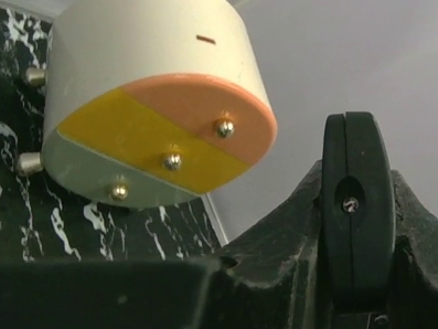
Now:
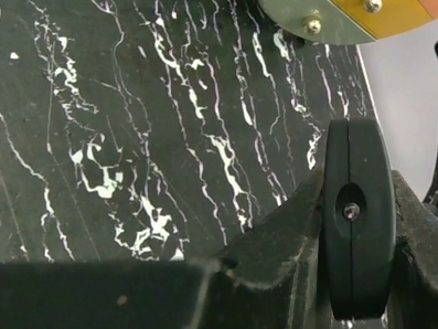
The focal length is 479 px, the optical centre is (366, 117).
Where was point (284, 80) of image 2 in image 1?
[96, 252]
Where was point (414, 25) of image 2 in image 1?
[234, 174]
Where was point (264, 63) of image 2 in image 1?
[66, 239]
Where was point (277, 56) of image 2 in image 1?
[88, 230]
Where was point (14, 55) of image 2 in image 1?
out of view
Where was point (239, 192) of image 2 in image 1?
out of view
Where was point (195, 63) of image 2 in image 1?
out of view
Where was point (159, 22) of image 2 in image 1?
out of view
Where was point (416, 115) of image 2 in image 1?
hidden
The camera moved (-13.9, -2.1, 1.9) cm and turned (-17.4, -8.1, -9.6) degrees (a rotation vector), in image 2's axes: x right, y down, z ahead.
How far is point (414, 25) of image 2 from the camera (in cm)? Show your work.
Same point in image 1: (234, 174)
Lens distortion: small
With the camera's turn undone = (234, 174) rotated by (17.4, 8.1, 9.6) degrees = (308, 11)
Disparity in x = 308 - 414 = -106 px
Pixels from centre = 308 - 366 = -58 px
Depth = (focal length · move right - pixels from centre · move ahead) / disparity = (479 · (-13.9) - (-58) · 1.9) / (-106) = (-6658.1 - (-110.2)) / (-106) = -6547.9 / (-106) = 61.8 cm
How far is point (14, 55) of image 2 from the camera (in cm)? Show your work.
Same point in image 1: out of view, so can't triangulate
Estimated depth ≈ 29.7 cm
